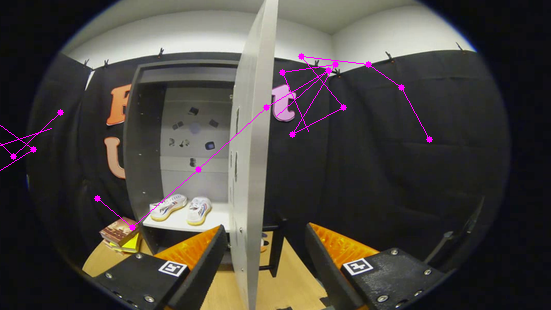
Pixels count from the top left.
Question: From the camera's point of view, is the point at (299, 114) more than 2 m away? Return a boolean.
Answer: false

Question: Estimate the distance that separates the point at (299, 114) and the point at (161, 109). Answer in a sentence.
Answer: As the crow flies, the point at (299, 114) to the point at (161, 109) is 0.732 m.

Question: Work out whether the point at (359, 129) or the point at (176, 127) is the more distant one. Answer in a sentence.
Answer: Checking the point at (359, 129) against the point at (176, 127), the farther from the camera turns out to be the point at (359, 129).

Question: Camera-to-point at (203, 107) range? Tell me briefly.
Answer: The depth of the point at (203, 107) is 0.673 m.

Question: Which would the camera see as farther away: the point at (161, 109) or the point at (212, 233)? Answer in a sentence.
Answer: Between the point at (212, 233) and the point at (161, 109), the one that lies farther from the camera is the point at (161, 109).

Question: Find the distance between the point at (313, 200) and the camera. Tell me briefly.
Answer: The point at (313, 200) is at a depth of 1.024 m.

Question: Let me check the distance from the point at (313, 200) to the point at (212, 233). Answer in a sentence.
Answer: Measured point to point, the point at (313, 200) and the point at (212, 233) are 0.988 m apart.

